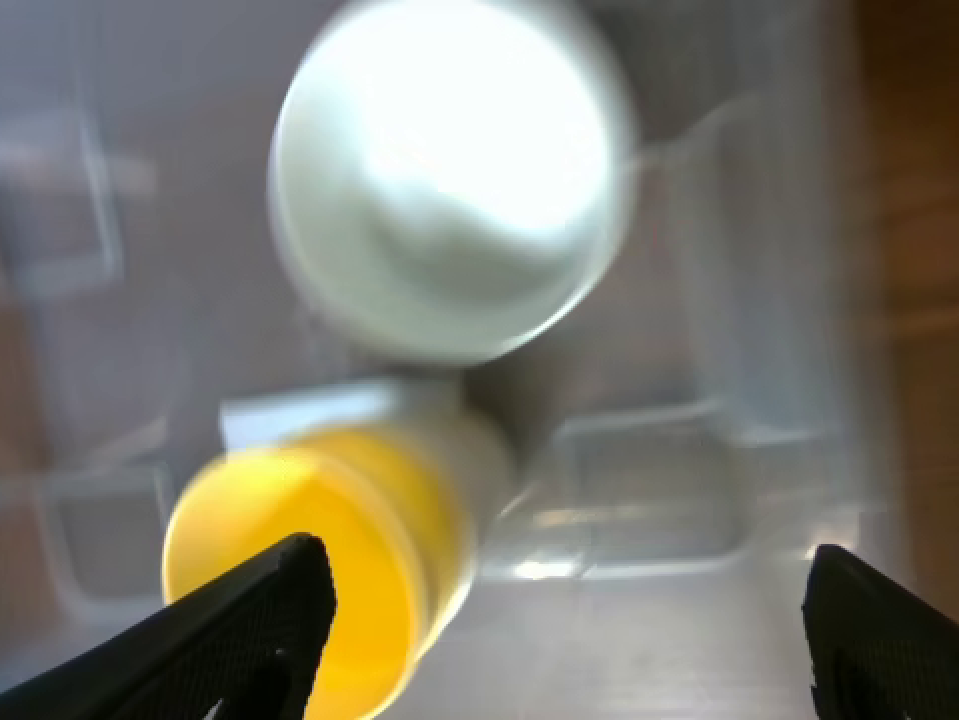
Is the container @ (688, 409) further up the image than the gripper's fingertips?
Yes.
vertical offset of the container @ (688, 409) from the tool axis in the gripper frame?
The gripper should go 63 millimetres down.
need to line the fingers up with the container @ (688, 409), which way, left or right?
Right!
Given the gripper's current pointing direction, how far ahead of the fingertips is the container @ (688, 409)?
About 170 millimetres along the axis.
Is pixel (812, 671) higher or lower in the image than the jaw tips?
Pixel (812, 671) is lower in the image.
